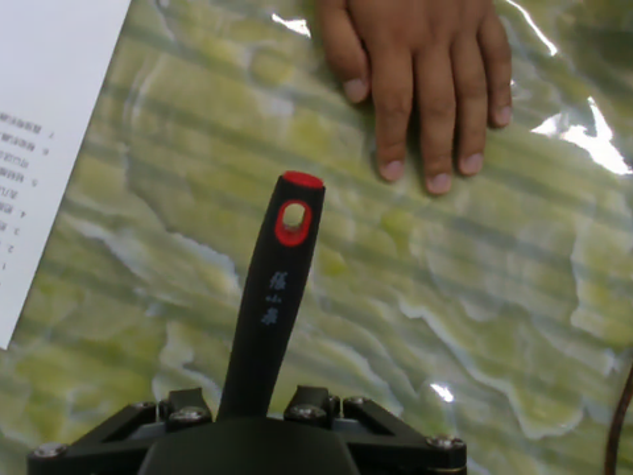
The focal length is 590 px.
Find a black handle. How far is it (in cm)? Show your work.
Position in the image: (280, 263)
Edges: (243, 292), (298, 306)
Apparent size = sqrt((298 - 243)^2 + (306 - 292)^2) = 57 px
Actual size: about 2.4 cm
Depth = focal length * actual size / apparent size = 590 * 2.4 / 57 = 24.8 cm
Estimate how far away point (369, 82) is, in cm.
37.3
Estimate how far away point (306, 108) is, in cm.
39.0
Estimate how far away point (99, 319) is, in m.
0.385
